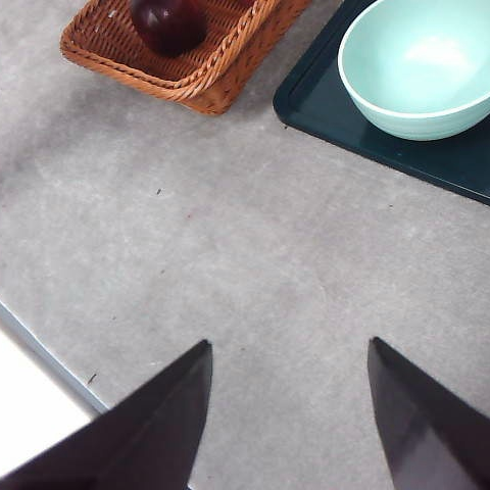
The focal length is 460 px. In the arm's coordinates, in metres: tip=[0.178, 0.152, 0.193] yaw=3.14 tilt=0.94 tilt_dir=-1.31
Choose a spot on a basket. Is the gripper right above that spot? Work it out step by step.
Basket: at (198, 77)
Spot straight below the gripper: (388, 437)
Offset right in the image: about -0.103 m
Offset up in the image: about 0.247 m
Image right, in the arm's axes = (cos(yaw), sin(yaw)) = (cos(3.14), sin(3.14)) = (-1.000, 0.002)
Image up, in the arm's axes = (-sin(yaw), cos(yaw)) = (-0.002, -1.000)
Move = offset right * image right + offset up * image up = -0.103 * (-1.000, 0.002) + 0.247 * (-0.002, -1.000) = (0.103, -0.247) m
Target = tip + move = (0.178, 0.152) + (0.103, -0.247) = (0.281, -0.095) m
Distance to move = sqrt(0.103^2 + (-0.247)^2) = 0.268 m
Lined up (within 0.02 m)? 0.268 >= 0.02, so no
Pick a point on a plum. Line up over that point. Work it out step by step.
Plum: at (169, 21)
Spot straight below the gripper: (388, 437)
Offset right in the image: about -0.147 m
Offset up in the image: about 0.343 m
Image right, in the arm's axes = (cos(yaw), sin(yaw)) = (cos(3.14), sin(3.14)) = (-1.000, 0.002)
Image up, in the arm's axes = (-sin(yaw), cos(yaw)) = (-0.002, -1.000)
Move = offset right * image right + offset up * image up = -0.147 * (-1.000, 0.002) + 0.343 * (-0.002, -1.000) = (0.146, -0.343) m
Target = tip + move = (0.178, 0.152) + (0.146, -0.343) = (0.324, -0.191) m
Distance to move = sqrt(0.146^2 + (-0.343)^2) = 0.373 m
Already lined up (within 0.02 m)? 0.373 >= 0.02, so no
